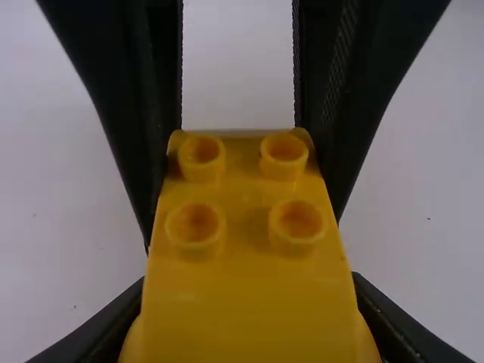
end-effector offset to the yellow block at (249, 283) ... left 0.0 centimeters; up 3.5 centimeters; back 3.2 centimeters
